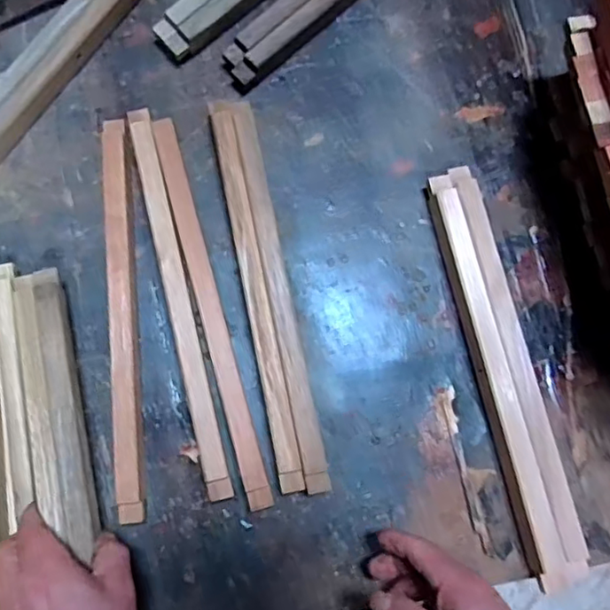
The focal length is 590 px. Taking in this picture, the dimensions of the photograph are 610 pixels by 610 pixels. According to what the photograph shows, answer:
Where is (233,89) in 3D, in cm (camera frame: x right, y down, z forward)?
(-7.3, -21.8, 58.6)

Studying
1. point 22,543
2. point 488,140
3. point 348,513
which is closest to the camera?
point 22,543

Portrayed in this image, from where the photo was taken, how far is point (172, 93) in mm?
578

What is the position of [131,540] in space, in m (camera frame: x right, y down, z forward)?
(-0.148, 0.200, 0.493)

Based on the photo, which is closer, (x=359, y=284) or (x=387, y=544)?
(x=387, y=544)

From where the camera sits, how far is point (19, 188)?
548mm

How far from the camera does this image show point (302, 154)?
1.892 ft

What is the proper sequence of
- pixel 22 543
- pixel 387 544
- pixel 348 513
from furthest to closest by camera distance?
pixel 348 513
pixel 387 544
pixel 22 543

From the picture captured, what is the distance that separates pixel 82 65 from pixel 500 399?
51.4cm

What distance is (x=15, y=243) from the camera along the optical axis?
21.17 inches

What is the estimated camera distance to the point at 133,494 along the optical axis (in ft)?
1.57

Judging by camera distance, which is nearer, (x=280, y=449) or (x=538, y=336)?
(x=280, y=449)

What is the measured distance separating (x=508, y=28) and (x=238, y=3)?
10.94 inches

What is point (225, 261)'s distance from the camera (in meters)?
0.54

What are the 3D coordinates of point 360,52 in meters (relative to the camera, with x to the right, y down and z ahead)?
(0.055, -0.257, 0.603)

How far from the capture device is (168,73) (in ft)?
1.91

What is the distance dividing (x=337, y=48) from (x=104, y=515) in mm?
498

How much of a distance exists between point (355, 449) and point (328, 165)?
0.27m

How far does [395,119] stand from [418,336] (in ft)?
0.71

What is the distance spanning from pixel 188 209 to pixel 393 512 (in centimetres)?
32.2

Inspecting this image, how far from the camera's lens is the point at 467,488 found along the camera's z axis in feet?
1.73

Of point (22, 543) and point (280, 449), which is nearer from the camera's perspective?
point (22, 543)

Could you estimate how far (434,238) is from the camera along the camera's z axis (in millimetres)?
567
